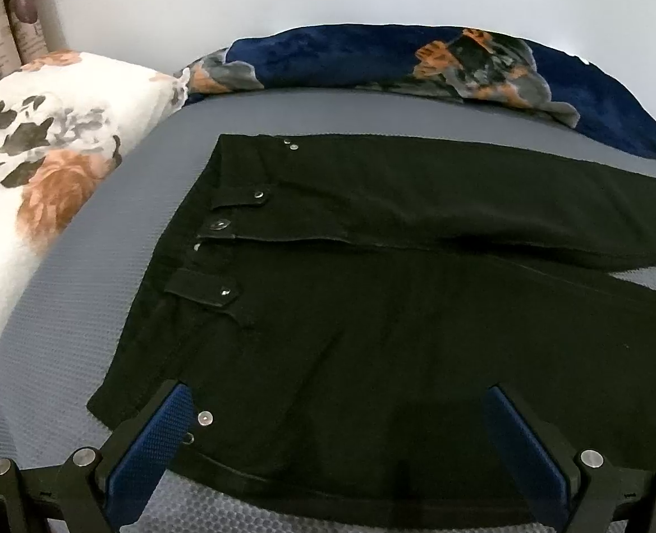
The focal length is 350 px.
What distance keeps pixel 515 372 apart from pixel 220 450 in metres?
0.201

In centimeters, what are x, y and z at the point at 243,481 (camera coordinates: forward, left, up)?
(17.0, 5.1, -12.6)

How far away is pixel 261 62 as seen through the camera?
0.482 meters

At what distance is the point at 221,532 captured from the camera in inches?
6.03

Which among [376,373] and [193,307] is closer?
[376,373]

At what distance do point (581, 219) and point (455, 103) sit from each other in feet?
0.921

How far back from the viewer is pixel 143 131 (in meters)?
0.466

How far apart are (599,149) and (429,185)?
0.360 m

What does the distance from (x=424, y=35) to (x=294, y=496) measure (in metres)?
0.573

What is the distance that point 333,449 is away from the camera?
0.183 metres

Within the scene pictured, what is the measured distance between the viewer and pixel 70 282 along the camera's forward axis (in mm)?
289

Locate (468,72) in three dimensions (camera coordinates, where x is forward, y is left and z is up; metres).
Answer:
(0.434, -0.211, 0.298)

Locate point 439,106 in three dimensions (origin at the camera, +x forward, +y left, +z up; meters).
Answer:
(0.464, -0.166, 0.244)

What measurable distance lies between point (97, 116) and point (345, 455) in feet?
1.811

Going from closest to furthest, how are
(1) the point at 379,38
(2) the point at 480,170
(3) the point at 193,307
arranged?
(3) the point at 193,307, (2) the point at 480,170, (1) the point at 379,38

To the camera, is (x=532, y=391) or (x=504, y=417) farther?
(x=532, y=391)

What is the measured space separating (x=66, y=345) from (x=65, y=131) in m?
0.338

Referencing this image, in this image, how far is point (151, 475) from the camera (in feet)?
0.244

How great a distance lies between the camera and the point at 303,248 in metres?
0.273

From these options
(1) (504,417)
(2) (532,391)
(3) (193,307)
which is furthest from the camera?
(3) (193,307)

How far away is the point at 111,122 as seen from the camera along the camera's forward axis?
0.416 metres

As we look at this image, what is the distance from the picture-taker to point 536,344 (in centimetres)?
21.5
